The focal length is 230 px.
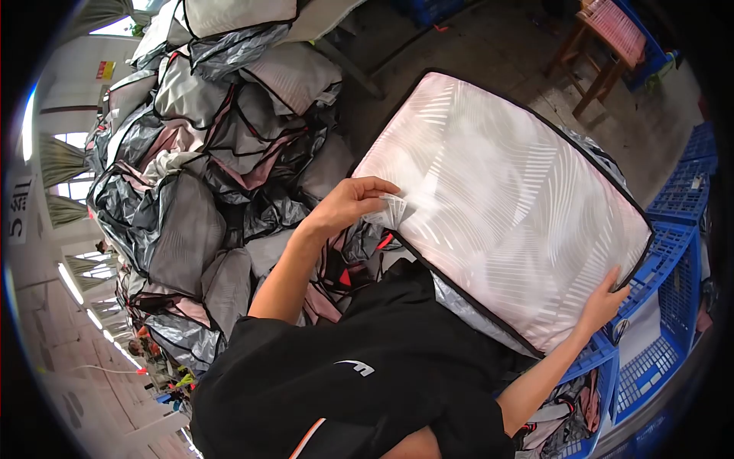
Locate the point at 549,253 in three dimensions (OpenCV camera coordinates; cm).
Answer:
(31.0, 4.5, 30.7)

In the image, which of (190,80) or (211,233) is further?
(211,233)

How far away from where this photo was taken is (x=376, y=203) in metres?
0.382

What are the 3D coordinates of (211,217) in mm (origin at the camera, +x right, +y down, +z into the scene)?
(-533, -32, 673)

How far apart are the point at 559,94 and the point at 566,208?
92.8cm

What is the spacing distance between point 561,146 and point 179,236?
0.939 metres

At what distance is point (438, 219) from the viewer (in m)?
0.367

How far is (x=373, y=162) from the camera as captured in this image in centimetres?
43.8

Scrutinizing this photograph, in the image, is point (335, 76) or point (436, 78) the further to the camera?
point (335, 76)

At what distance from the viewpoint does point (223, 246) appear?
798 millimetres

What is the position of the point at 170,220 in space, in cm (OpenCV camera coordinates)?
(-52.1, -1.8, 45.7)

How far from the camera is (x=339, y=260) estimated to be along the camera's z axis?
109.7 centimetres

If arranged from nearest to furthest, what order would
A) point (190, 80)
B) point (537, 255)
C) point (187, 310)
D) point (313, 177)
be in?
point (537, 255)
point (190, 80)
point (187, 310)
point (313, 177)

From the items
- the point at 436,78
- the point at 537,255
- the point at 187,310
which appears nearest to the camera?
the point at 537,255

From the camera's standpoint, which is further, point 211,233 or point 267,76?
point 211,233

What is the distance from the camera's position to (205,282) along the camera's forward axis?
0.645 m

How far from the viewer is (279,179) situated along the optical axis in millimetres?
926

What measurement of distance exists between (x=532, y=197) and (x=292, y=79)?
0.702 metres

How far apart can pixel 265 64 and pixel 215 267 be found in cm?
68.8

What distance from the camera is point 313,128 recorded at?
875mm

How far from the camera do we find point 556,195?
0.977 feet

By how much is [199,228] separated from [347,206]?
1.917ft

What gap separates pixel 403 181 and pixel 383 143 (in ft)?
0.292
